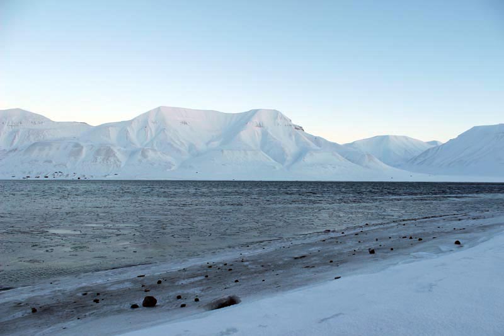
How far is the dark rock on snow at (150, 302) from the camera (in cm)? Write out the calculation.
Endpoints: (142, 301), (157, 301)
True size ≈ 37.2 cm
Size in pixels = 157 − 142 = 15 px
Focal length ≈ 370 px
Distance from the camera = focal length × true size ÷ size in pixels = 370 × 37.2 ÷ 15 = 917.6 cm
